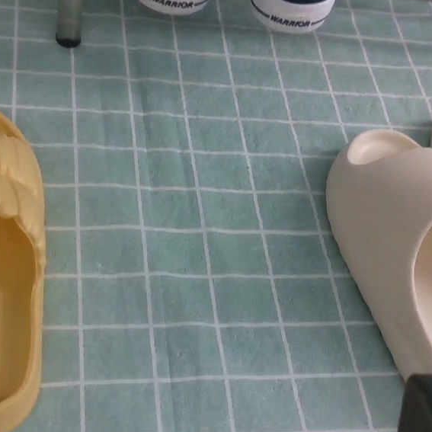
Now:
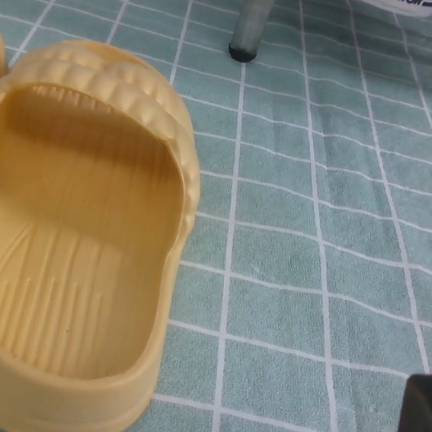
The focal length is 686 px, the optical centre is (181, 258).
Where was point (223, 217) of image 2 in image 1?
[72, 226]
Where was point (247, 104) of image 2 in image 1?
[79, 99]
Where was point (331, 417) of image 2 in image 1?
[153, 367]
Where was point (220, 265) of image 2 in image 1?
[73, 270]
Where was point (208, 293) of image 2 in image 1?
[68, 296]
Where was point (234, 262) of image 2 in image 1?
[83, 264]
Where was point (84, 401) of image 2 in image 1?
out of view
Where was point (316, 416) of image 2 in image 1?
[144, 369]
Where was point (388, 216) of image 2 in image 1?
[192, 186]
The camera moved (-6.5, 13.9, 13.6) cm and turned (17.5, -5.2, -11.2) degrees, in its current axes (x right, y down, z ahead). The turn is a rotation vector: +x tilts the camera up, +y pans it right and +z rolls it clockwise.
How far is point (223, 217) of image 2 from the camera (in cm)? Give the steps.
Match in image 1: (72, 226)
Lens distortion: small
With the camera's turn undone = (72, 226) rotated by (-17.5, 5.2, 11.2) degrees = (121, 422)
Shift in y = 422 - 217 = 205 px
Pixels from centre = 422 - 258 = 164 px
Depth = (focal length × move down - pixels from centre × move ahead) / shift = (686 × 13.9 - 164 × 13.6) / 205 = (9535.4 - 2230.4) / 205 = 7305 / 205 = 35.6 cm
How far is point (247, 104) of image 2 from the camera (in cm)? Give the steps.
Match in image 1: (79, 99)
Lens distortion: small
With the camera's turn undone = (79, 99) rotated by (-17.5, 5.2, 11.2) degrees = (155, 300)
Shift in y = 300 - 104 = 196 px
Pixels from centre = 300 - 258 = 42 px
Depth = (focal length × move down - pixels from centre × move ahead) / shift = (686 × 13.9 - 42 × 13.6) / 196 = (9535.4 - 571.2) / 196 = 8964.2 / 196 = 45.7 cm
